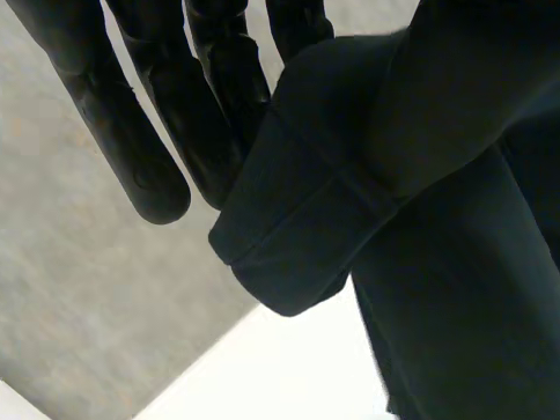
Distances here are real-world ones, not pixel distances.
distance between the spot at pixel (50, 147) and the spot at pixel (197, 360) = 408 mm
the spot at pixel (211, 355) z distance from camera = 747 mm
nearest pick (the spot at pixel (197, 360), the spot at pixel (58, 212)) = the spot at pixel (58, 212)
